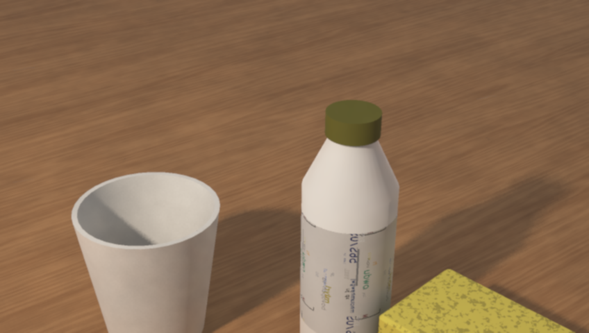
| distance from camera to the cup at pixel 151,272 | 46.2 centimeters |
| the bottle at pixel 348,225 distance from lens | 45.6 centimeters |
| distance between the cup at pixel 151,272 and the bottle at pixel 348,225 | 10.9 centimeters |
